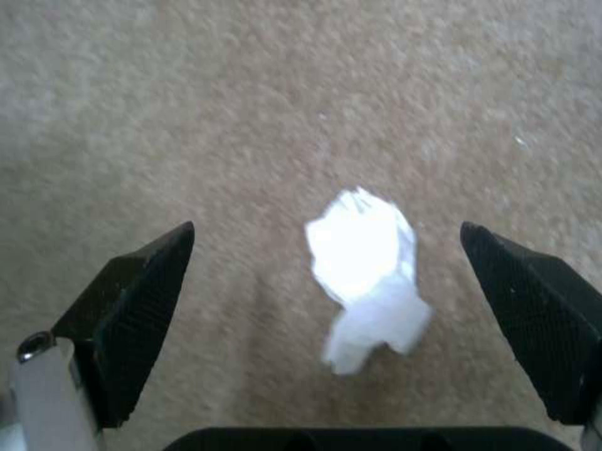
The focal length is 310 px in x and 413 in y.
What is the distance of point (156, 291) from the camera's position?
0.091m

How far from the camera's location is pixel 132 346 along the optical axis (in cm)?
8.1

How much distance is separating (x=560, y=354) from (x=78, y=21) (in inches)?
11.64

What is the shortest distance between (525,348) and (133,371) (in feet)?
0.363

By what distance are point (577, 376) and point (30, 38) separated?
31.9cm

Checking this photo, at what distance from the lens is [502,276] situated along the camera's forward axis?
0.321 ft

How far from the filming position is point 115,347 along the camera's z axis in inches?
2.97

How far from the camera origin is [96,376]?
0.232 ft

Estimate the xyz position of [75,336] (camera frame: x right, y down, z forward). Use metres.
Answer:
(-0.051, 0.019, 0.069)

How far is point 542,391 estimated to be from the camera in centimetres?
8.3

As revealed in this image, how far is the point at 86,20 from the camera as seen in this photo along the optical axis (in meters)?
0.215

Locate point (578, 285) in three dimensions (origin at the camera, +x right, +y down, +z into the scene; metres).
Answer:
(0.074, 0.012, 0.081)

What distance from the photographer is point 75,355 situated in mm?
68

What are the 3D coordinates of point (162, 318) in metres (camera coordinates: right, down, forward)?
(-0.044, 0.022, 0.095)

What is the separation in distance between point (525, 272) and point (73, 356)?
0.117 metres

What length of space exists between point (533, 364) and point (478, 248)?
0.033m

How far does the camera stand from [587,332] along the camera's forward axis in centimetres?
7.1
